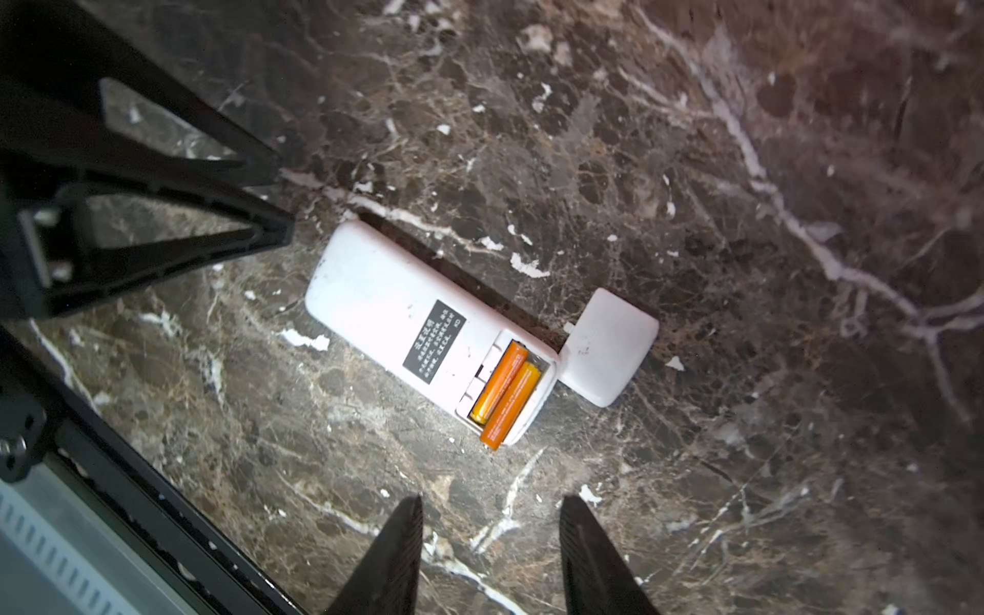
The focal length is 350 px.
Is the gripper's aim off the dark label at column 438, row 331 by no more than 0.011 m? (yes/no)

no

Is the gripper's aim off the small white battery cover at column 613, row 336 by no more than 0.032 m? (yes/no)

no

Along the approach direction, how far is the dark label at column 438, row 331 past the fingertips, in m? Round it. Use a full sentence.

The forward offset of the dark label at column 438, row 331 from the gripper's fingertips along the approach axis is 0.09 m.

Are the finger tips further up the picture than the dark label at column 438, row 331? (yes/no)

No.

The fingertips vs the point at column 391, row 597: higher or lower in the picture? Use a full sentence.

The fingertips are higher in the picture.

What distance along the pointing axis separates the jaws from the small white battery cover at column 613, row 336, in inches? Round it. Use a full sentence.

The forward offset of the small white battery cover at column 613, row 336 from the gripper's fingertips along the approach axis is 3 in.

